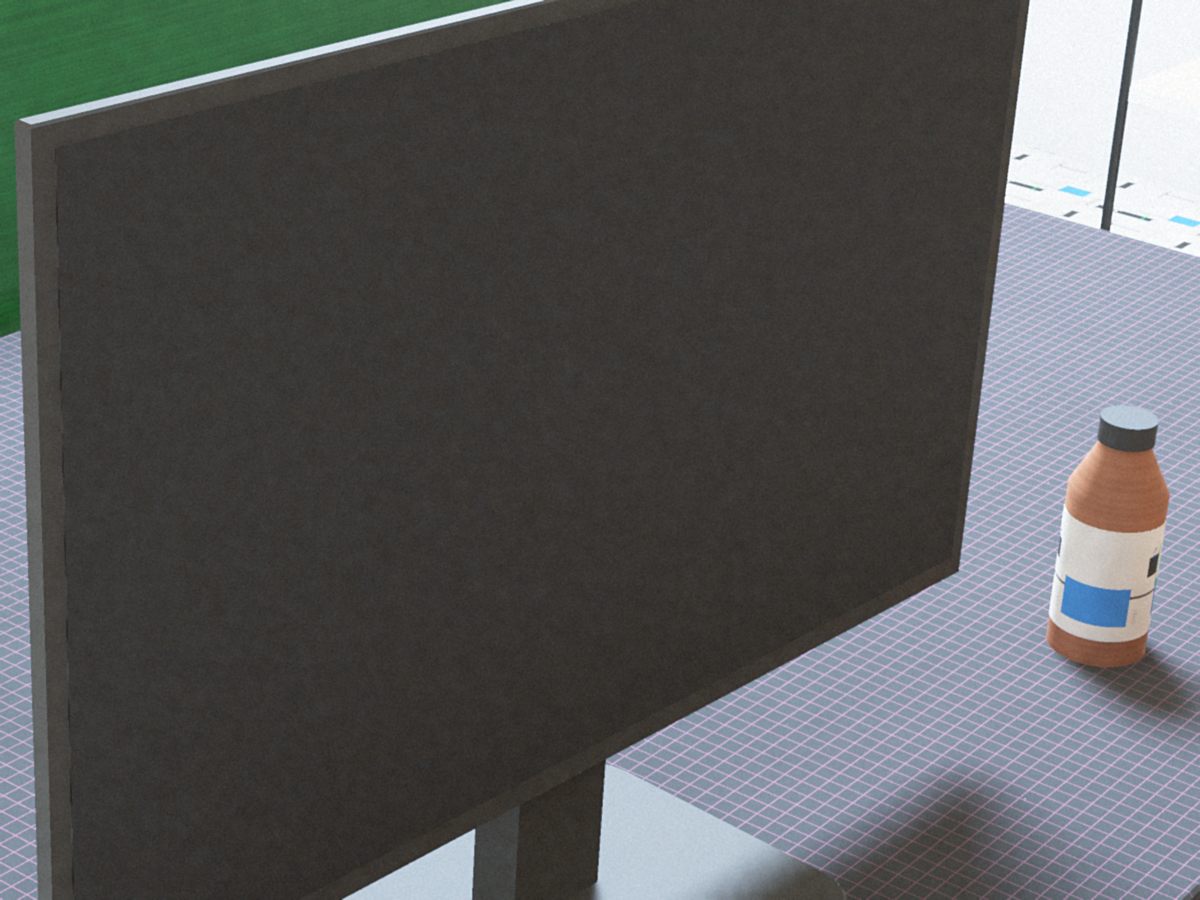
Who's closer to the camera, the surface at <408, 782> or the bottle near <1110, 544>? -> The surface at <408, 782>
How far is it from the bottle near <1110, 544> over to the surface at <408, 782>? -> 0.492 metres
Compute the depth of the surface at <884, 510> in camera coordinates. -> 1.311 metres
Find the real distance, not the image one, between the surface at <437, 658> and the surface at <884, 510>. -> 0.301 metres
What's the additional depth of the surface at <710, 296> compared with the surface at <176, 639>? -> 0.175 metres
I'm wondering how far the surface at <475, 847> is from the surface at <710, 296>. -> 0.262 metres
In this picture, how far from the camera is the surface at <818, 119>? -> 1.168 metres
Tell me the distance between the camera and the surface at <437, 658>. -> 1.090 metres
